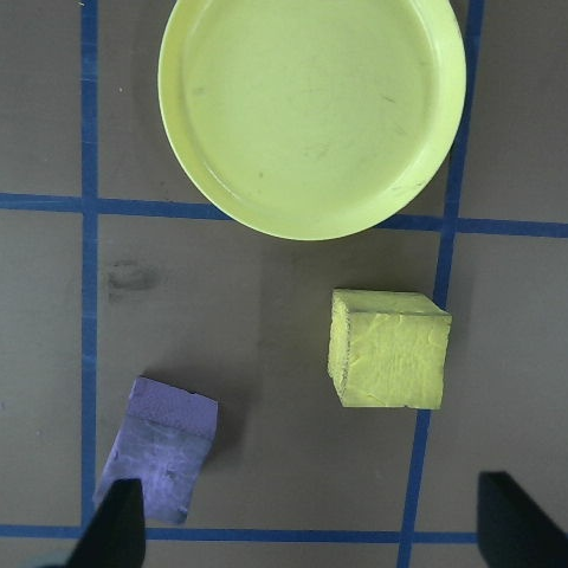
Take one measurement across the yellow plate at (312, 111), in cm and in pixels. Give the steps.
True size ≈ 18.1 cm
Edge pixels: (162, 120), (459, 120)
Size in pixels = 459 − 162 = 297 px
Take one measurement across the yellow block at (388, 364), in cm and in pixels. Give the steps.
True size ≈ 7.7 cm
Edge pixels: (386, 407), (392, 291)
Size in pixels = √((392 − 386)² + (407 − 291)²) = 116 px
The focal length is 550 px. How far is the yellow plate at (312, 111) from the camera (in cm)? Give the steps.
Depth = focal length × true size ÷ size in pixels = 550 × 18.1 ÷ 297 = 33.5 cm
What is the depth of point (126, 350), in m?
0.375
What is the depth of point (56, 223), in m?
0.354
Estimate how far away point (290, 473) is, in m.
0.401
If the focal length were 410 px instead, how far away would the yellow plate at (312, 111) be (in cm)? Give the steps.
Depth = focal length × true size ÷ size in pixels = 410 × 18.1 ÷ 297 = 25.0 cm
